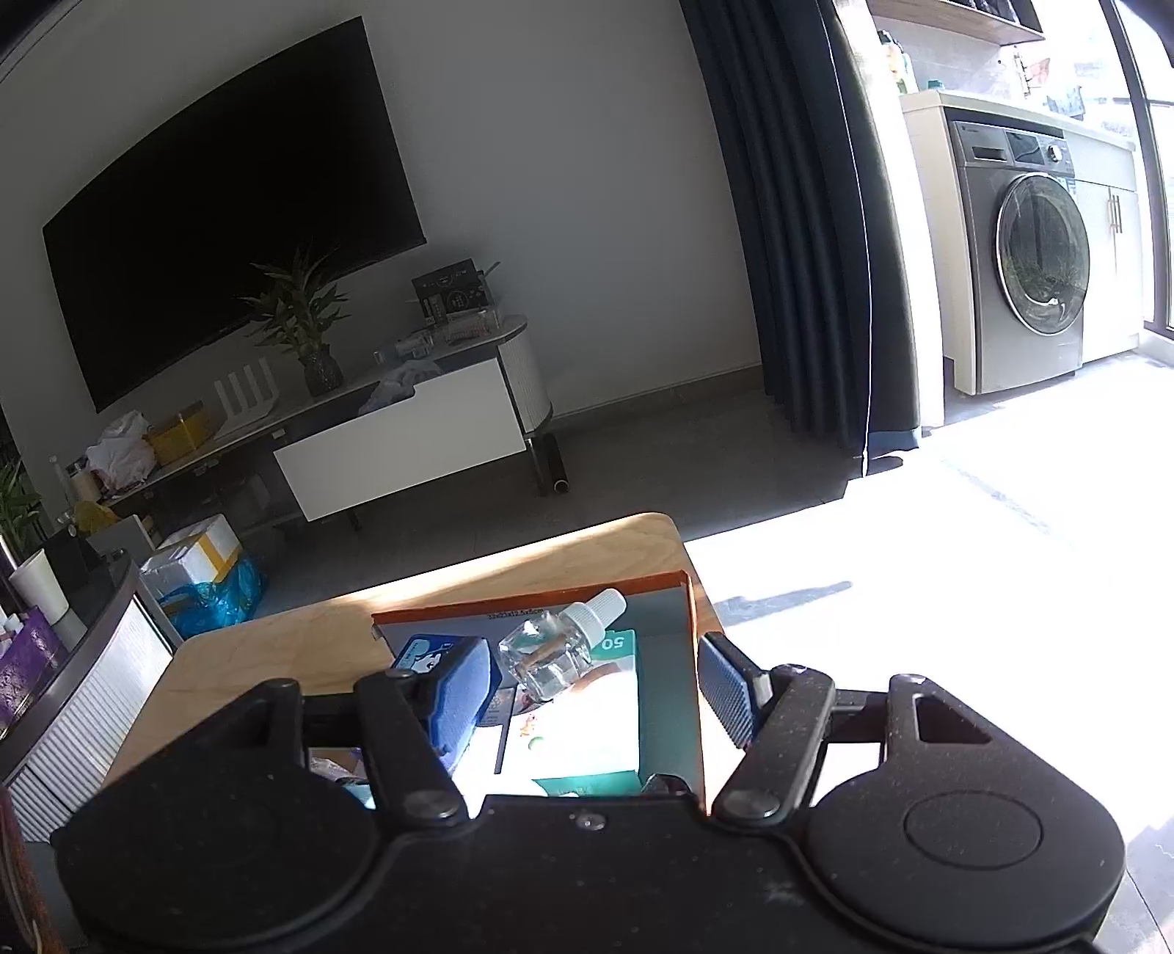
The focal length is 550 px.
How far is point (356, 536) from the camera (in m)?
1.47
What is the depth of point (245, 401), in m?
1.41
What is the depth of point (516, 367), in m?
1.22
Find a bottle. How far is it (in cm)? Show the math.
Position in the image: (548, 650)
Endpoints: (516, 678), (622, 594)
Size in the image = √((622 - 516)² + (678 - 594)²) = 135 px
Actual size ≈ 7.4 cm
Distance = focal length × actual size / size in the image = 550 × 7.4 / 135 = 30.1 cm
